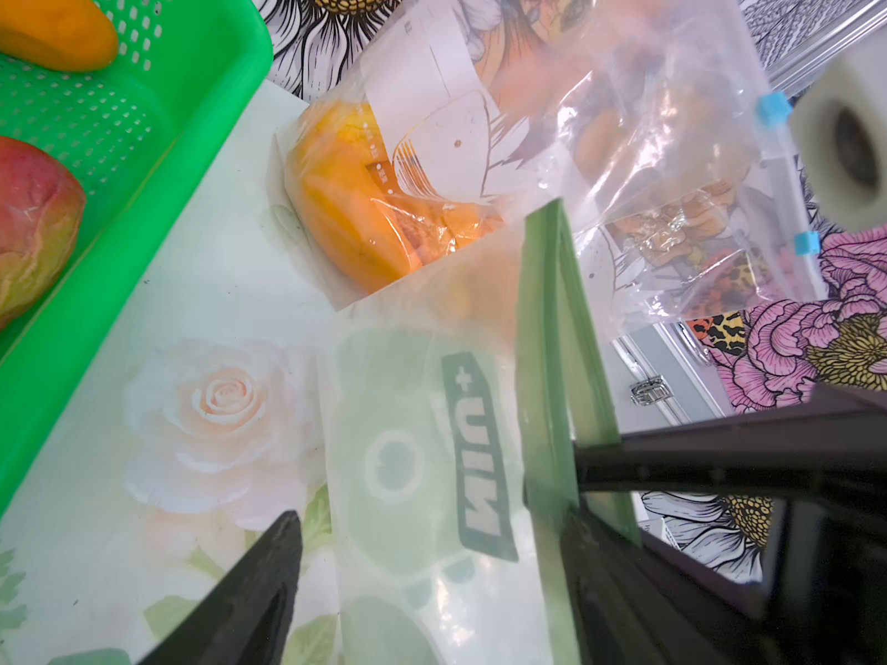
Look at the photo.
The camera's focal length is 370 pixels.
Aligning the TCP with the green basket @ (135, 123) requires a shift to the left.
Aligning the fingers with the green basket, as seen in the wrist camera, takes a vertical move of 86 millimetres up.
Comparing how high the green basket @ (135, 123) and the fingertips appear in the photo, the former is higher.
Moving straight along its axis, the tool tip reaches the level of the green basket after 228 millimetres.
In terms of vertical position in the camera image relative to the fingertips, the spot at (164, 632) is further down.
